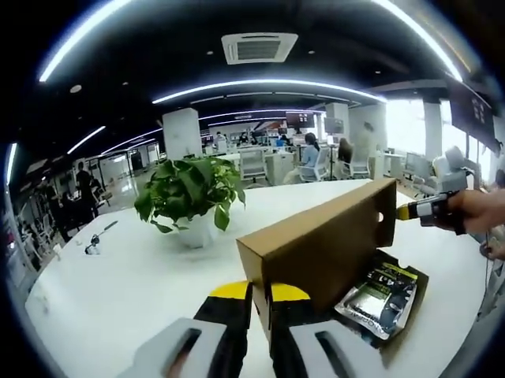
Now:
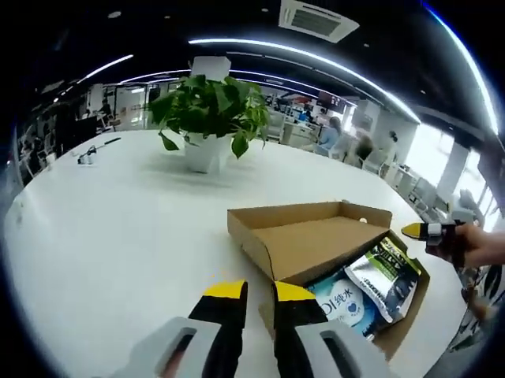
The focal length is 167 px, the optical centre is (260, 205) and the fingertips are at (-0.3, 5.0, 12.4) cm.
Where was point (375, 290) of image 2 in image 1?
[367, 315]
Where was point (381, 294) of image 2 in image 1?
[375, 316]
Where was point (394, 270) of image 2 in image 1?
[387, 288]
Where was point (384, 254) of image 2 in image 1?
[375, 276]
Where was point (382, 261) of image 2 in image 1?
[373, 284]
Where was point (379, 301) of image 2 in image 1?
[372, 323]
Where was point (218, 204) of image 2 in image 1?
[219, 275]
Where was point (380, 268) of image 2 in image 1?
[371, 293]
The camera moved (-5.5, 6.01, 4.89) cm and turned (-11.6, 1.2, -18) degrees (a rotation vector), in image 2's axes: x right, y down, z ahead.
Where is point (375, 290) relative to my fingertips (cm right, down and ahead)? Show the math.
In image 1: (367, 315)
Lens distortion: too large to triangulate
Depth by eye ≈ 17.5 cm
Right of the camera ≈ 16.7 cm
Down from the camera ≈ 12.5 cm
Offset = (right, down, depth) − fingertips = (16.7, 12.5, 17.5) − (-0.3, 5.0, 12.4) = (17.0, 7.5, 5.1) cm
Is that point where the fingertips would close? no
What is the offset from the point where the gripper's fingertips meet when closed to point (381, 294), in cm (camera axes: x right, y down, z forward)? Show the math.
In image 1: (375, 316)
Lens distortion: too large to triangulate
Depth by eye ≈ 16.7 cm
Right of the camera ≈ 17.7 cm
Down from the camera ≈ 13.0 cm
Offset = (right, down, depth) − fingertips = (17.7, 13.0, 16.7) − (-0.3, 5.0, 12.4) = (18.0, 8.0, 4.3) cm
Is that point where the fingertips would close? no
